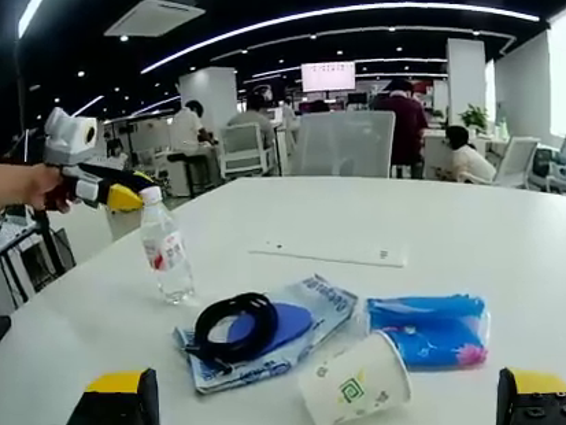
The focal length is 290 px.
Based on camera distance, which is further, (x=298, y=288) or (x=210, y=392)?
(x=298, y=288)

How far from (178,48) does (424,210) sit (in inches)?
222.72

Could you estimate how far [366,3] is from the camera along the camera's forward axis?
3447 mm

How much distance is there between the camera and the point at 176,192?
458.4 cm

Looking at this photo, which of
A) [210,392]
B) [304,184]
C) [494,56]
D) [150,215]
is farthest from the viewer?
[494,56]

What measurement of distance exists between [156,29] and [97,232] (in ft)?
10.487

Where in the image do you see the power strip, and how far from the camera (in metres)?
(330, 252), 0.542 metres

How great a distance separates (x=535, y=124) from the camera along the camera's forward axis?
10.102 ft

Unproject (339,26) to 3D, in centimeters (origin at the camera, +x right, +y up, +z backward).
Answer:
(91.0, 350.4, -453.8)

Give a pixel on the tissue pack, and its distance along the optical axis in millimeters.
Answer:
[431, 328], 272 millimeters

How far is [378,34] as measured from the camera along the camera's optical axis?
4847mm

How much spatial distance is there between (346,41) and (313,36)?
833 millimetres

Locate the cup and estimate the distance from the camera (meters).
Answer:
(354,379), 0.196 meters

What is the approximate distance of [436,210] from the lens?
699 millimetres

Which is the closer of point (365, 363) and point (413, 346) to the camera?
point (365, 363)

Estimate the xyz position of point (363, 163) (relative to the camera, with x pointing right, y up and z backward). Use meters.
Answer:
(0.332, 0.208, -1.166)

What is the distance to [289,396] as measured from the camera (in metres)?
0.255

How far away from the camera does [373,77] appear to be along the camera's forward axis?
570.7 centimetres

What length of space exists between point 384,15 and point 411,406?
17.741ft

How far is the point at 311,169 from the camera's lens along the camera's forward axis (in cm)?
131.8
